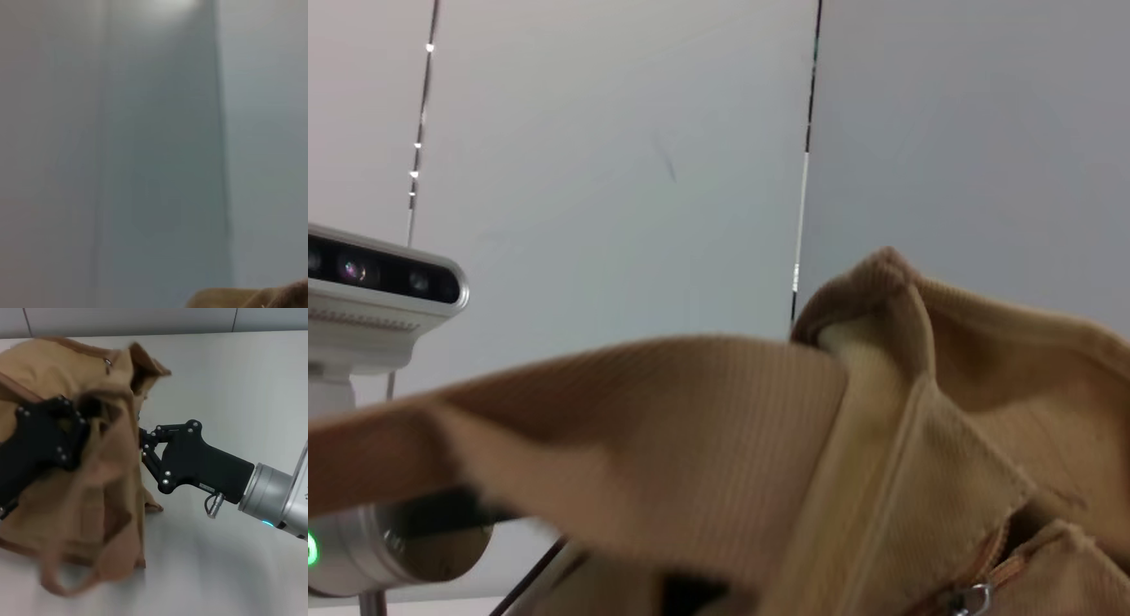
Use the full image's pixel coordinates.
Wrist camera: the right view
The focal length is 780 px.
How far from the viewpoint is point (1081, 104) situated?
22.15 inches

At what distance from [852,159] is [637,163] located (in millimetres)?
204

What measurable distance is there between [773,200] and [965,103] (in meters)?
0.22

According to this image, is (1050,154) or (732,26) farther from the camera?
(732,26)

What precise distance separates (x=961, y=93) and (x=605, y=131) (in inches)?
12.32

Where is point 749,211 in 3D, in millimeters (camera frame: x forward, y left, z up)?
(788, -31, 97)

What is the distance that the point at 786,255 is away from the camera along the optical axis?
804 mm

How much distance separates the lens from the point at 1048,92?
23.08 inches

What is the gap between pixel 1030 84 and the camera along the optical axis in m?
0.60

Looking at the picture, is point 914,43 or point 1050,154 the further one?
point 914,43

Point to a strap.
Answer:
(630, 438)

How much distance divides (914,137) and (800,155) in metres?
0.15

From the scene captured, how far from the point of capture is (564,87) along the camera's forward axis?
2.324 feet

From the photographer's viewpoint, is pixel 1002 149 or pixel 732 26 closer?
pixel 1002 149

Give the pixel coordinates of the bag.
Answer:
[951, 426]

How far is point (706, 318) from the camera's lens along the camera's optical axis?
0.77m

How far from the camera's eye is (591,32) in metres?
0.72

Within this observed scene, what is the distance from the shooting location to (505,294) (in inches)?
27.05

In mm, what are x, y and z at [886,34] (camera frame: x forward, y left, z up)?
(733, -156, 255)
